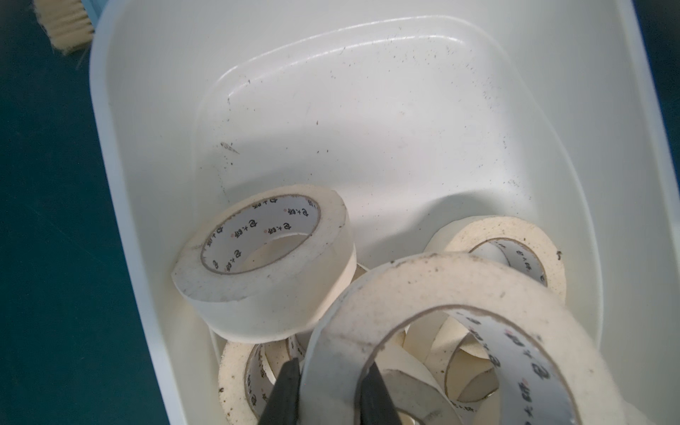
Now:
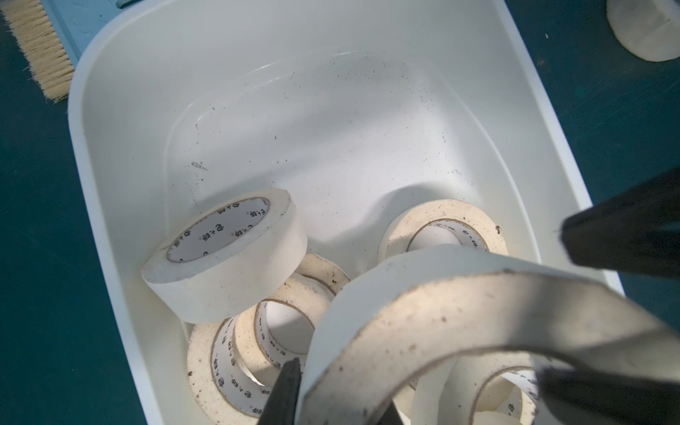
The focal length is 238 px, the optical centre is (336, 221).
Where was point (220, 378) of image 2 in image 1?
[253, 396]
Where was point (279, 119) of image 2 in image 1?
[323, 102]
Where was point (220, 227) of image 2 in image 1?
[253, 223]
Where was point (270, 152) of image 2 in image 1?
[309, 140]
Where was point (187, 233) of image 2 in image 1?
[219, 229]
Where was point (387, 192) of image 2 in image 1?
[436, 199]
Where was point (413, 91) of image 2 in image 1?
[478, 85]
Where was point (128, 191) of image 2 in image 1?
[155, 177]
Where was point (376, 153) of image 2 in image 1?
[428, 153]
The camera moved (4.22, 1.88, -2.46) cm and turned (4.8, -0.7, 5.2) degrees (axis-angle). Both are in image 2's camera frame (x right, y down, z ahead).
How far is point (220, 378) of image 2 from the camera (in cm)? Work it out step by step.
In image 1: (253, 396)
Lens distortion: small, but non-square pixels can throw off triangulation
Depth ≈ 17.6 cm
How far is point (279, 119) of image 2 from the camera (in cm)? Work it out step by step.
In image 1: (323, 102)
Lens distortion: small
Corrected for the turn = (323, 102) rotated by (-4.8, 0.7, -5.2) degrees = (317, 127)
Disparity in x = 317 − 279 = 38 px
Pixels from centre = 317 − 336 = -19 px
Depth = (focal length × move right − pixels from centre × move ahead) ÷ disparity = (238 × 4.22 − (-19) × (-2.46)) ÷ 38 = (1004.36 − 46.74) ÷ 38 = 957.62 ÷ 38 = 25.2 cm
